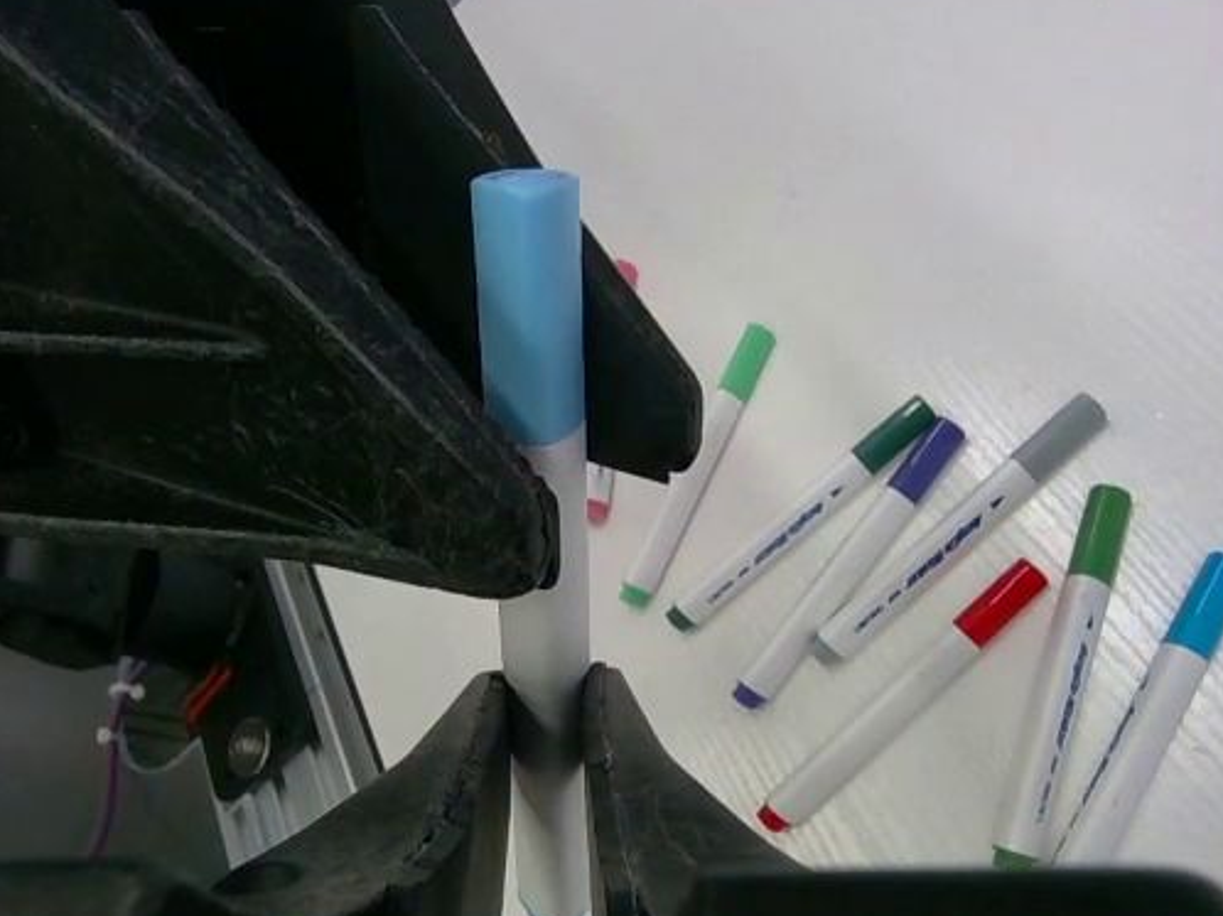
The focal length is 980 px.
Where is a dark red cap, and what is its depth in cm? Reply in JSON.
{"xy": [1008, 595], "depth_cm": 30.4}
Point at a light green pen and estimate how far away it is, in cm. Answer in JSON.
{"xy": [752, 354], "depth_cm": 38.4}
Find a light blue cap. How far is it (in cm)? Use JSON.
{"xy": [1221, 583], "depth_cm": 27.1}
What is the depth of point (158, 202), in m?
0.092
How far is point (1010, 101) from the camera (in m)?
0.358
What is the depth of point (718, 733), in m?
0.353
